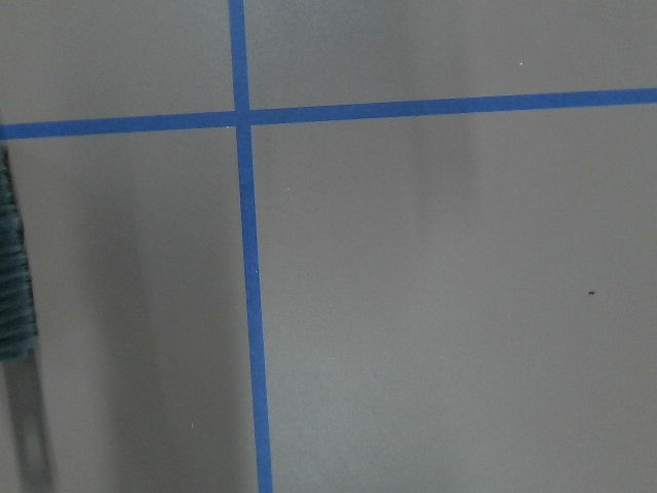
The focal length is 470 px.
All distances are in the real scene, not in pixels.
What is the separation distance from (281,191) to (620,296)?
0.784ft

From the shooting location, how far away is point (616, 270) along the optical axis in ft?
1.048

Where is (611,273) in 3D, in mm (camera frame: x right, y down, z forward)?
(190, 19, 320)

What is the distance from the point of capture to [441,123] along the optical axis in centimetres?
31.3

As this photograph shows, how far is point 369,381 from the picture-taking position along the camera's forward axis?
323mm

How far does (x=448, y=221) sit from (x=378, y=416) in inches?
5.55

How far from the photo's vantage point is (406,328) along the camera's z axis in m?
0.321

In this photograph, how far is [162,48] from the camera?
0.308 m

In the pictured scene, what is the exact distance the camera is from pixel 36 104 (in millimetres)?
310

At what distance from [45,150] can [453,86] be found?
27.1cm

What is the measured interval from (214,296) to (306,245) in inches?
2.78

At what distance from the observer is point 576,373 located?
32.4 cm

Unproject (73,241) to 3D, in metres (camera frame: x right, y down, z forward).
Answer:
(-0.171, -0.002, 0.316)

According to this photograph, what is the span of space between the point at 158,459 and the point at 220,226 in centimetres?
16.6

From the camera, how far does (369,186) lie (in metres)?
0.315

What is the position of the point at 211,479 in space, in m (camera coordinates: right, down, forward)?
(-0.081, 0.161, 0.326)

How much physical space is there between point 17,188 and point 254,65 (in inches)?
6.94

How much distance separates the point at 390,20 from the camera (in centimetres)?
30.8
